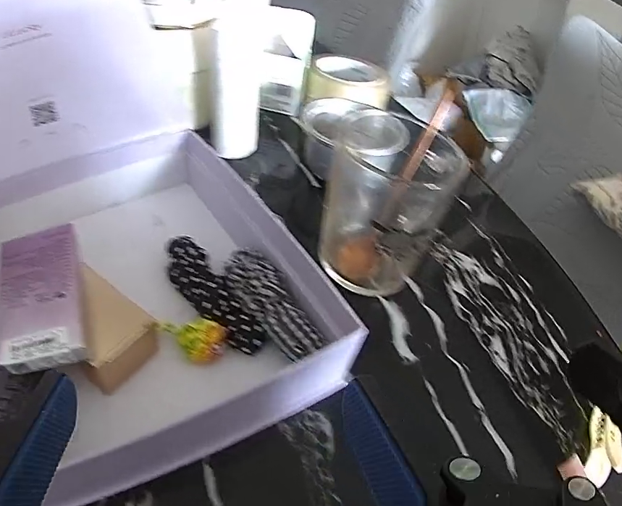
(1) Distance of point (268, 116) from the lens (millimetres)?
Solution: About 489 millimetres
(2) Of point (560, 201) and point (384, 282), which sits deeper in the scene?
Solution: Point (560, 201)
(3) I need to know if point (313, 223) is closer than 200 millimetres to the camera.
Solution: Nope
(4) In this picture, how far from the camera is point (513, 409) (millimetres)?
Solution: About 276 millimetres
(5) Tell me the distance from the camera to point (245, 192). Measure in millimetres.
Solution: About 301 millimetres
(6) Straight-line distance, point (268, 116) to point (384, 282) (millimetres)?
Solution: About 267 millimetres
(7) Give the depth of point (379, 116) relative to the camera. Measure in millimetres.
Solution: About 296 millimetres
